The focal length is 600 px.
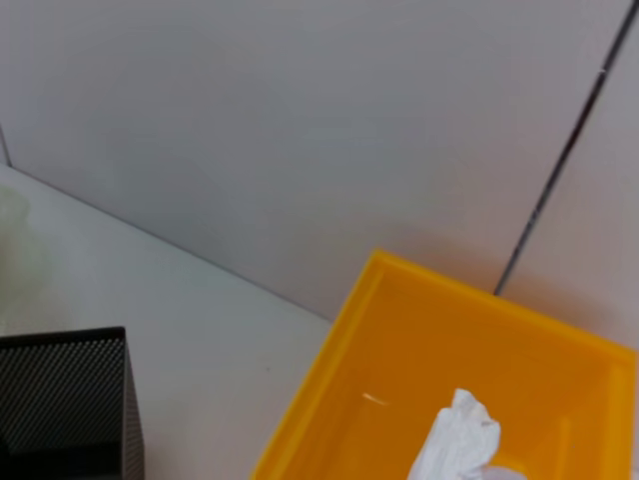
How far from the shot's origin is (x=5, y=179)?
0.500 m

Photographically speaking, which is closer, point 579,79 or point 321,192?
point 579,79

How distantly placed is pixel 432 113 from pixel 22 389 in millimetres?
241

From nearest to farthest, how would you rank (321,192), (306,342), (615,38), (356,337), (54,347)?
(615,38), (54,347), (356,337), (321,192), (306,342)

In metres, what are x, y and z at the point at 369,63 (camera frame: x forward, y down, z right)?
(0.303, -0.089, 0.022)

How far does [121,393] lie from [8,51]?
0.270 meters

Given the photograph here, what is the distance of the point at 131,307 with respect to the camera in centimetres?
42.8

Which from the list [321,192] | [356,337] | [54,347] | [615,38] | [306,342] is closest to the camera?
[615,38]

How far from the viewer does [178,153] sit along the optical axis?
1.343 ft

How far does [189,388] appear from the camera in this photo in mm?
388

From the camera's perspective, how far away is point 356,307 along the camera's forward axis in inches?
12.66

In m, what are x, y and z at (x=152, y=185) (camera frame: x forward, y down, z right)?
(0.444, -0.041, -0.127)

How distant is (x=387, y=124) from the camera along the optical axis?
319 millimetres

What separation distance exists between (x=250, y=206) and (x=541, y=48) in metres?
0.214

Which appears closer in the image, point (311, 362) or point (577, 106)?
point (577, 106)

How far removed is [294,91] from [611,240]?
0.183m

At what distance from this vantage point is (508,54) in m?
0.269

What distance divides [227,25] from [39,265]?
0.222 metres

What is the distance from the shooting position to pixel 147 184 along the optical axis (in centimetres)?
44.5

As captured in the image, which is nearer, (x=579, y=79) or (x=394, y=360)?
(x=579, y=79)

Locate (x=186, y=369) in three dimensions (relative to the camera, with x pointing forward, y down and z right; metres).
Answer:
(0.398, 0.084, -0.092)

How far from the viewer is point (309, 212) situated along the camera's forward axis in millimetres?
386

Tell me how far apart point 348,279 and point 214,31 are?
0.177 metres
